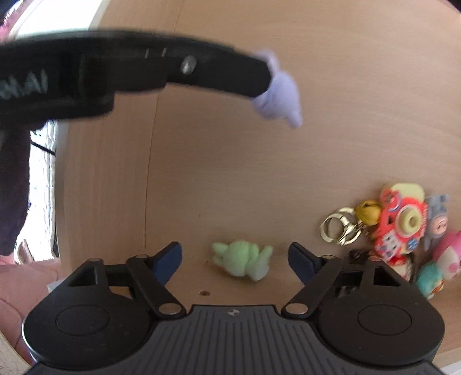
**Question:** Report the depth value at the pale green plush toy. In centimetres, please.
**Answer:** 16.7

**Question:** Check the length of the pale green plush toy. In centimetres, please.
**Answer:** 4.6

